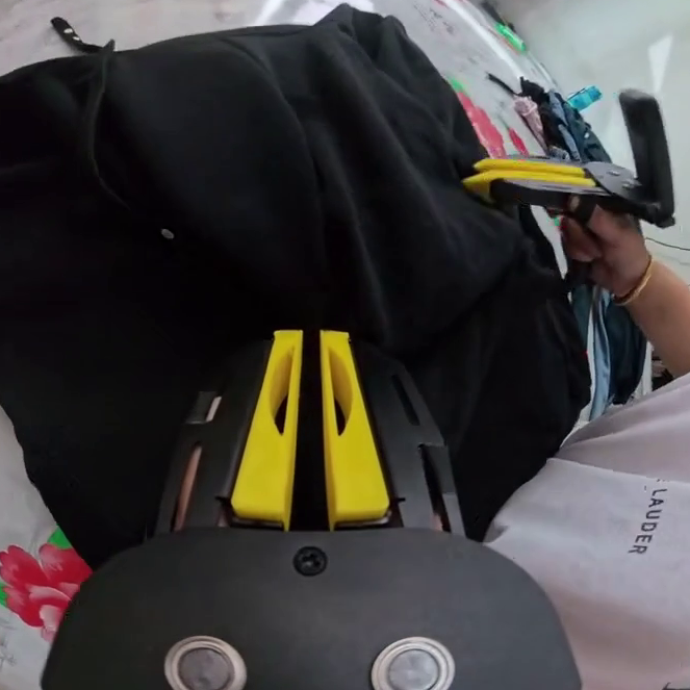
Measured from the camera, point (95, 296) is 9.4 cm away.
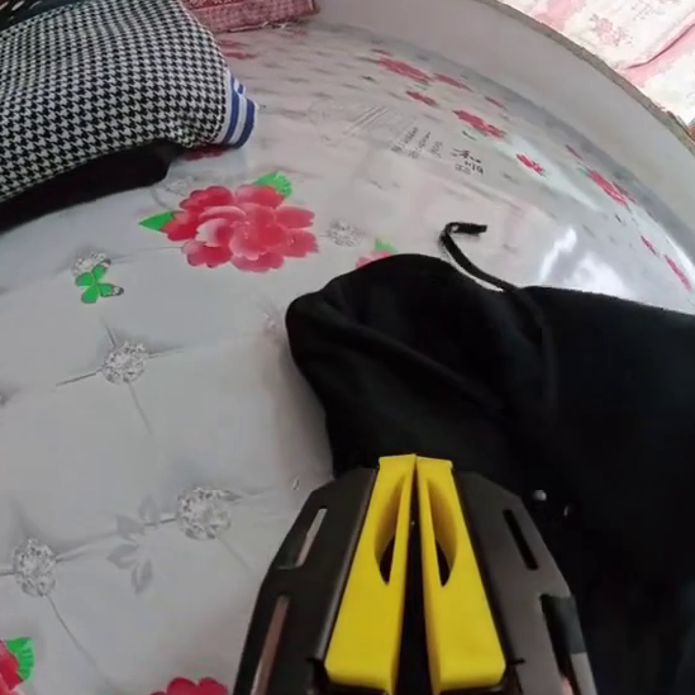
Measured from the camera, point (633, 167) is 101.1 cm away.
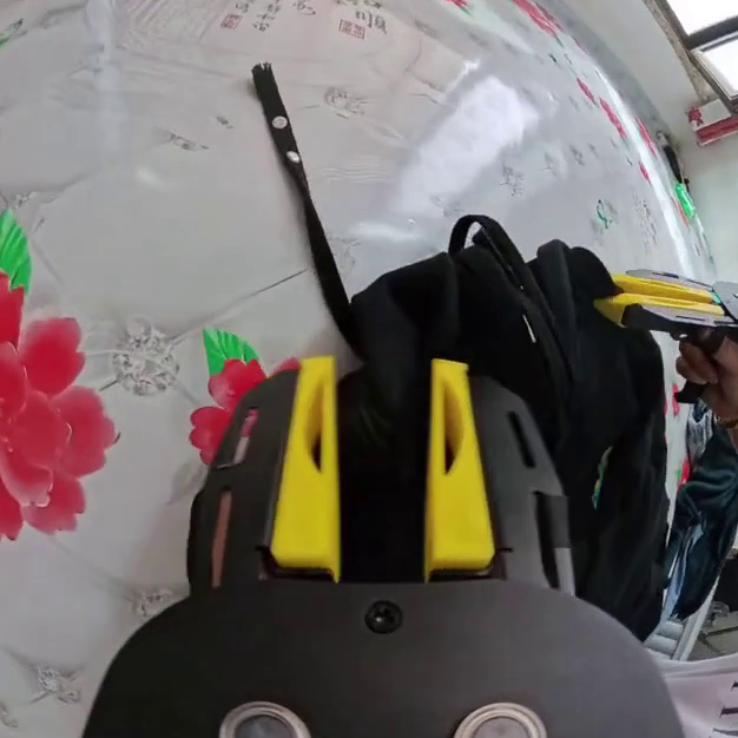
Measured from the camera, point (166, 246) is 13.4 cm away.
